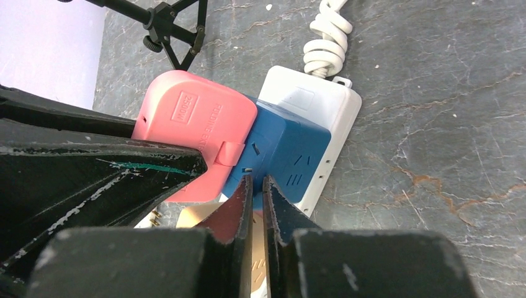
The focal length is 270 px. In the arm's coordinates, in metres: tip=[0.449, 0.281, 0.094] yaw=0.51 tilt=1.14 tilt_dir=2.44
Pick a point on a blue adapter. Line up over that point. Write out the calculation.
Blue adapter: at (287, 141)
Going straight down, the gripper lands at: (300, 181)
Error right in the image ≈ 0.015 m, ignoring height (the point only appears left of the landing spot because of the viewpoint)
Error up in the image ≈ 0.021 m
Image right, in the arm's axes = (cos(yaw), sin(yaw)) = (cos(0.51), sin(0.51)) = (0.873, 0.488)
Image up, in the arm's axes = (-sin(yaw), cos(yaw)) = (-0.488, 0.873)
Move = error right × image right + error up × image up = 0.015 × (0.873, 0.488) + 0.021 × (-0.488, 0.873) = (0.003, 0.026) m
New position = tip + move = (0.449, 0.281) + (0.003, 0.026) = (0.452, 0.307) m
Length of the move = √(0.003² + 0.026²) = 0.026 m
Lined up to begin with (within 0.02 m)? 0.026 ≥ 0.02, so no
